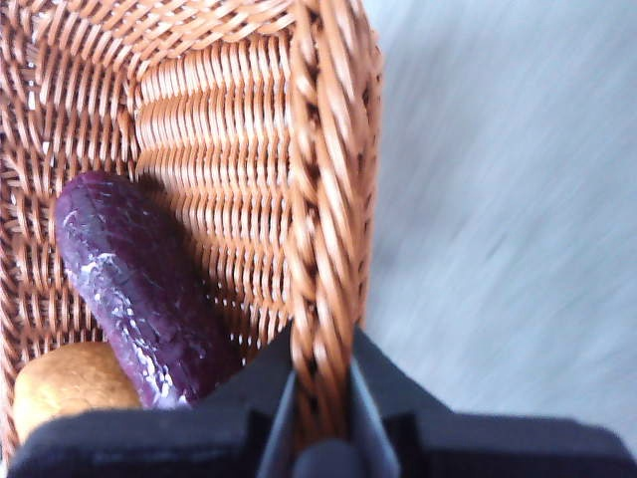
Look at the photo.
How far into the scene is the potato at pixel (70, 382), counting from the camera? 7.1 in
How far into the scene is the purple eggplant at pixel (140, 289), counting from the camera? 6.5 in
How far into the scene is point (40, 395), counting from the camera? 7.0 in
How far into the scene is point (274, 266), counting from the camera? 6.5 in
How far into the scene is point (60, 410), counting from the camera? 6.9 in
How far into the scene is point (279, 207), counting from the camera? 6.4 in
